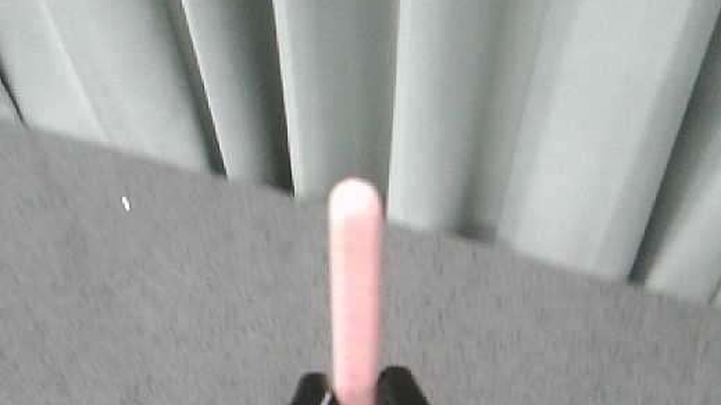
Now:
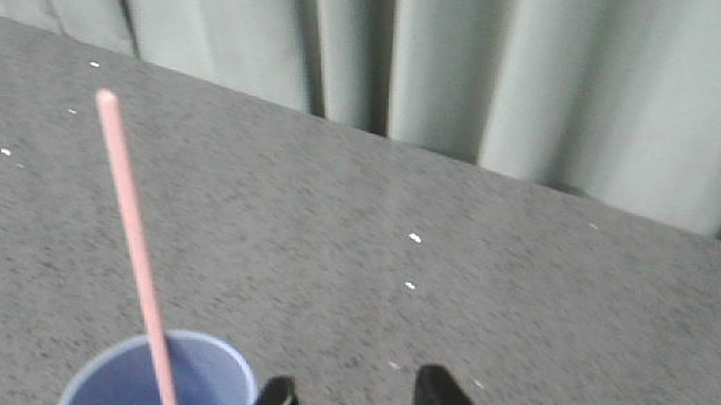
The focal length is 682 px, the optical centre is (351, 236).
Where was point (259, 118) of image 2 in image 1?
[155, 184]
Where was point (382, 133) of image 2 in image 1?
[289, 189]
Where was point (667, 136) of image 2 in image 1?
[567, 186]
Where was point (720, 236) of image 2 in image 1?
[629, 277]
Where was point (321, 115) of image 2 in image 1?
[222, 173]
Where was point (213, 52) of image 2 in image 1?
[99, 115]
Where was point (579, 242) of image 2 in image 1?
[491, 299]
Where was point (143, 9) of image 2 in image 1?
[20, 73]
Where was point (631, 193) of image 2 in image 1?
[540, 239]
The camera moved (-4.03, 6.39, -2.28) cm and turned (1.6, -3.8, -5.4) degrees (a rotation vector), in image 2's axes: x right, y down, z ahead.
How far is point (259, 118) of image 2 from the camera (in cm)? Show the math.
Match in image 1: (155, 184)
Lens distortion: small
Corrected for the turn = (155, 184) rotated by (-1.6, 3.8, 5.4) degrees = (208, 188)
Parallax in y = 188 − 118 = 70 px
Pixels from centre = 188 − 236 = -48 px
Depth = (focal length × move down − pixels from centre × move ahead) / parallax = (682 × 6.39 − (-48) × (-2.28)) / 70 = (4357.98 − 109.44) / 70 = 4248.54 / 70 = 60.7 cm
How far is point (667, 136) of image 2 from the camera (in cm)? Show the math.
Match in image 1: (567, 186)
Lens distortion: small
Corrected for the turn = (567, 186) rotated by (-1.6, 3.8, 5.4) degrees = (621, 227)
Parallax in y = 227 − 136 = 91 px
Pixels from centre = 227 − 236 = -9 px
Depth = (focal length × move down − pixels from centre × move ahead) / parallax = (682 × 6.39 − (-9) × (-2.28)) / 91 = (4357.98 − 20.52) / 91 = 4337.46 / 91 = 47.7 cm
